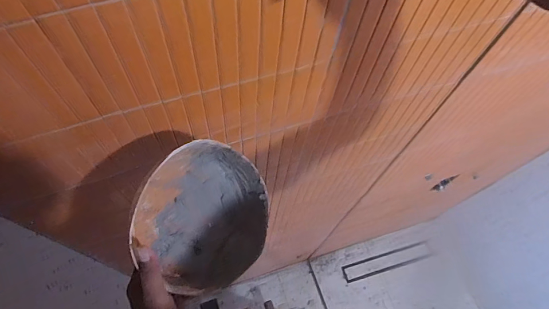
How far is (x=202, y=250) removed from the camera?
0.465 metres

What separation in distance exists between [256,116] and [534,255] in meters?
2.068

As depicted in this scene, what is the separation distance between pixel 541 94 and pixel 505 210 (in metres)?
0.682

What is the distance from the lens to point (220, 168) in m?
0.475

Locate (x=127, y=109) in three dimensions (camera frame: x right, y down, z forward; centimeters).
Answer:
(-17.6, -5.4, 41.0)

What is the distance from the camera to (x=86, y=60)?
13.02 inches

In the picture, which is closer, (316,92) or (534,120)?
(316,92)

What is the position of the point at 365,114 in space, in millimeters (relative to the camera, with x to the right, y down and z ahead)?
(172, -75, 696)

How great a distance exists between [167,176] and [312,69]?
0.777 ft

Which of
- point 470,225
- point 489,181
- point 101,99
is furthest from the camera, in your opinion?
point 470,225

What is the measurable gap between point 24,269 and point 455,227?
2432 mm

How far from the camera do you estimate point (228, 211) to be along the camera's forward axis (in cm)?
48.9

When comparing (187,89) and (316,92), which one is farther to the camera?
(316,92)

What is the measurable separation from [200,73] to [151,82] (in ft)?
0.188

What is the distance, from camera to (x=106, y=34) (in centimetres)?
31.5

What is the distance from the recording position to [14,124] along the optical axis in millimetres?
619

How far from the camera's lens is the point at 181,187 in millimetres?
445

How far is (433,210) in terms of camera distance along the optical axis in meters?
2.109

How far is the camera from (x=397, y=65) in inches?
22.31

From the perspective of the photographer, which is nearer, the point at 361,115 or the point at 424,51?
the point at 424,51

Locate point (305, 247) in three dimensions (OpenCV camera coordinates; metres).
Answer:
(0.181, 0.572, 2.150)

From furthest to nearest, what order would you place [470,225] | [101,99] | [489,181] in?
[470,225]
[489,181]
[101,99]

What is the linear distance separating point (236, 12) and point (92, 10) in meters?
0.132
